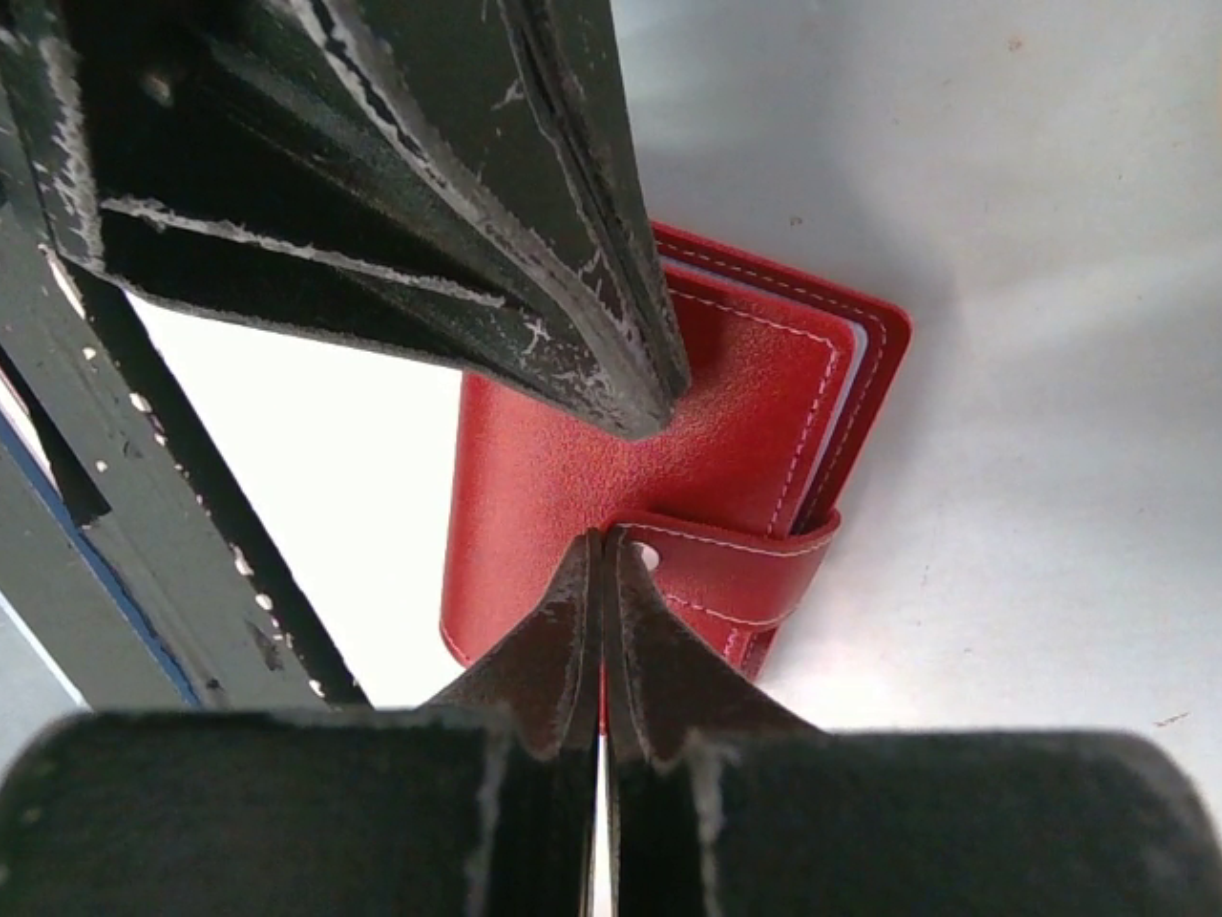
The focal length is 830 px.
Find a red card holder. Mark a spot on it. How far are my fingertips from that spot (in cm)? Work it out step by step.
Where the fingertips would meet: at (603, 552), depth ≈ 14.9 cm
Red card holder: at (720, 491), depth ≈ 14.2 cm
Forward = object depth − fingertip depth = 14.2 − 14.9 = -0.7 cm
Right of the fingertips ≈ 2.0 cm
Down from the fingertips ≈ -1.1 cm
Straight-line distance = √(forward² + right² + down²) = √((-0.7)² + 2.0² + (-1.1)²) = 2.4 cm
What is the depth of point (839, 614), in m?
0.179
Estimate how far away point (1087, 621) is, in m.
0.161
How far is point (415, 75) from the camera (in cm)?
6.0
